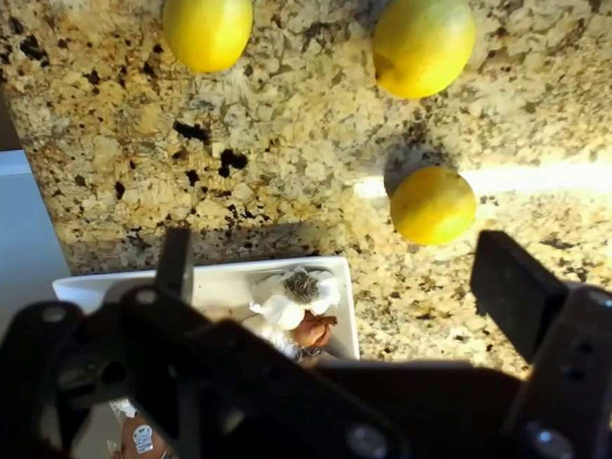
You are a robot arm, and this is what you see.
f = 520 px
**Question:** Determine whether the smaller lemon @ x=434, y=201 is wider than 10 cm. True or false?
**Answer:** false

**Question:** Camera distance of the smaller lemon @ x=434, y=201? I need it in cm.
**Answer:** The smaller lemon @ x=434, y=201 lies at roughly 36.9 cm from the camera.

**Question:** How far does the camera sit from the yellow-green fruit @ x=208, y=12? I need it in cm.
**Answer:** The distance from the camera to the yellow-green fruit @ x=208, y=12 is 31.6 cm.

